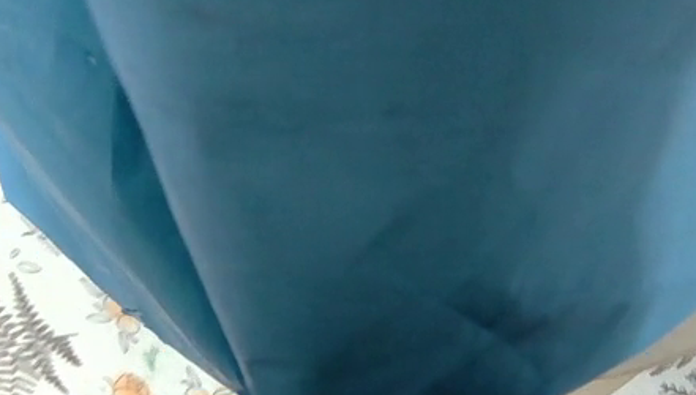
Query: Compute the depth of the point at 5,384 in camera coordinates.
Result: 313 mm.
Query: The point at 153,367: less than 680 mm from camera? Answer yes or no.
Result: Yes.
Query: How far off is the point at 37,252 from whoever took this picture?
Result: 280 mm.
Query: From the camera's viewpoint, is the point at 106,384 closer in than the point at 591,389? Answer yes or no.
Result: No.
